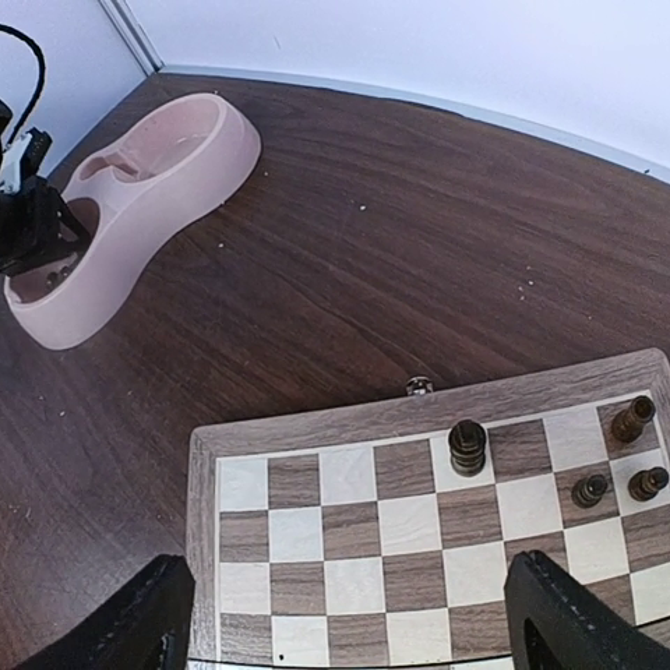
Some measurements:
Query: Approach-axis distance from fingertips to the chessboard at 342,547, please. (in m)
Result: approx. 0.101 m
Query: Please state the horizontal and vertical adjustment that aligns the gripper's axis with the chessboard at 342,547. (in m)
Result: left: 0.002 m, then down: 0.106 m
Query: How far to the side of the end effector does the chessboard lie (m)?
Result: left: 0.002 m
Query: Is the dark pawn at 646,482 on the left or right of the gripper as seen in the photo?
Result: right
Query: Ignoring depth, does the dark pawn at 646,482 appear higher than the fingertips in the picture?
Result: yes
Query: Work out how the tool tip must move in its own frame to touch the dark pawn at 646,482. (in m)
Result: right: 0.139 m, then down: 0.050 m, then forward: 0.076 m
